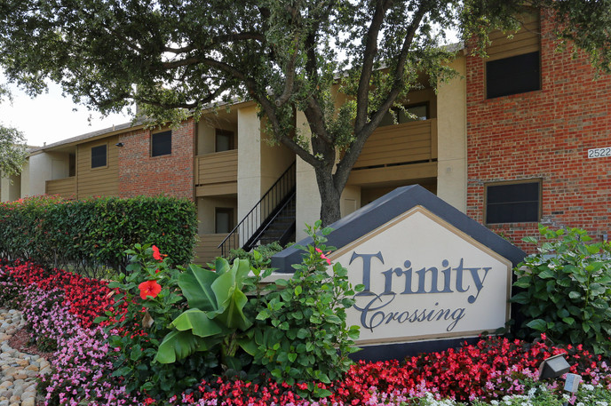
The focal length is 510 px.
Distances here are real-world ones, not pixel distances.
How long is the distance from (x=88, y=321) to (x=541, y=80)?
1042 centimetres

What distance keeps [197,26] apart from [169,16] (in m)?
0.56

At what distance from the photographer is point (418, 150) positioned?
13266mm

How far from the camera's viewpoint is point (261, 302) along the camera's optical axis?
3.69 m

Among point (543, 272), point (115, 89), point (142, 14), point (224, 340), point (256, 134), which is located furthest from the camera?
point (256, 134)

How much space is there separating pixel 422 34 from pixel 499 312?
312 inches

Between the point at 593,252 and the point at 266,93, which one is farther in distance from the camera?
the point at 266,93

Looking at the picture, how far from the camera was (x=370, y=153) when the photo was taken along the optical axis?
14.1m

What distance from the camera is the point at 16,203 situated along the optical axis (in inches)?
361

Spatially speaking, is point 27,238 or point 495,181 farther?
point 495,181

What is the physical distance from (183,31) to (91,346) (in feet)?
23.9

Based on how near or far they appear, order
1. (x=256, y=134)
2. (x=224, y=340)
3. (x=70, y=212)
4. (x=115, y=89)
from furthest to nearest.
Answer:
(x=256, y=134) → (x=115, y=89) → (x=70, y=212) → (x=224, y=340)

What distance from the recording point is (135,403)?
3.61 meters

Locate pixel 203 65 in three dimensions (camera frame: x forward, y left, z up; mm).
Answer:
(11806, 2410, 3235)

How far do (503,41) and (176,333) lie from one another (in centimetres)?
1103

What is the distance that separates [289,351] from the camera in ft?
11.6

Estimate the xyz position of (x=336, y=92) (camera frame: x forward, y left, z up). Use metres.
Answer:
(14.28, -0.81, 3.04)

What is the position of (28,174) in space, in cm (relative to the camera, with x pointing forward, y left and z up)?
(2319, 1328, 136)

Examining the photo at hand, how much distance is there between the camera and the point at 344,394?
3732 millimetres

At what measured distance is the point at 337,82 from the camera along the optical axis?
13.2 m

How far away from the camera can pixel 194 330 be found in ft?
10.9

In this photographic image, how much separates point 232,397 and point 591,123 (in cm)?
1025

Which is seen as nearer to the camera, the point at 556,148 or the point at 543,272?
the point at 543,272
